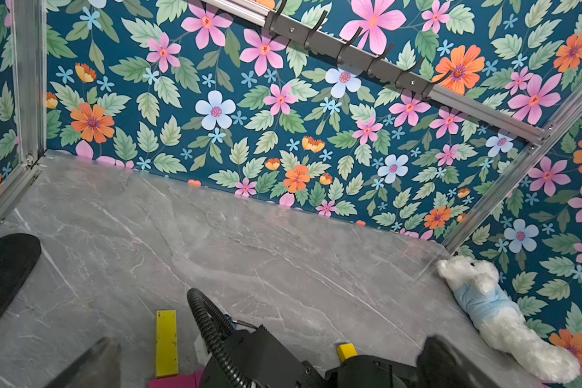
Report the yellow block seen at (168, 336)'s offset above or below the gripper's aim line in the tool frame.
Down by 30.8 cm
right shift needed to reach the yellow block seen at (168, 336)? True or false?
False
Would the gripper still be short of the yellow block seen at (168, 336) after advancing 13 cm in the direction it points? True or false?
True
